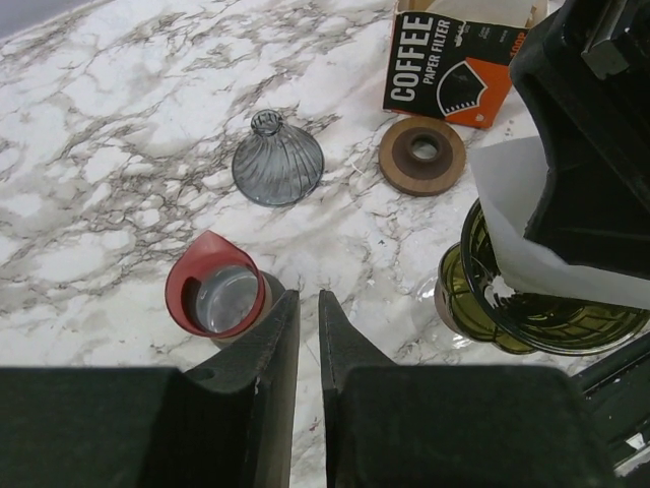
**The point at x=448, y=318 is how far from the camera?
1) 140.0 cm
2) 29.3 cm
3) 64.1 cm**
2

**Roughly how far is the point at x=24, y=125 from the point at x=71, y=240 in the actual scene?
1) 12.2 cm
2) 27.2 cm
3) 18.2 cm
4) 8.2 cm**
3

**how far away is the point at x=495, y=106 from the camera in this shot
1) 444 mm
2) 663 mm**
1

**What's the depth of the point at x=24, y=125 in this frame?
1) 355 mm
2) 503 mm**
2

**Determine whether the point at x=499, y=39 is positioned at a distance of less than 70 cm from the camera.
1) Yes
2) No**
1

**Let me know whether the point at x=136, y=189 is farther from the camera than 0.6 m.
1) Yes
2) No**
2

